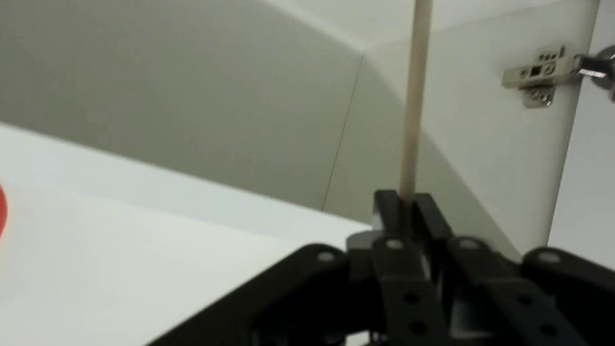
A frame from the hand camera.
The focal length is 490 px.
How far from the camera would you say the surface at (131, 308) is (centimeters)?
50.3 centimeters
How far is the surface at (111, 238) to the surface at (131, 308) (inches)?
3.3 inches
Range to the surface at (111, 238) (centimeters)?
47.0 centimeters
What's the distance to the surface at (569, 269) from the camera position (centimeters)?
11.4 centimeters
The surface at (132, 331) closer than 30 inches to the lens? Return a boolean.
true
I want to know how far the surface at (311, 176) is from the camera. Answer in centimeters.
61.5 centimeters
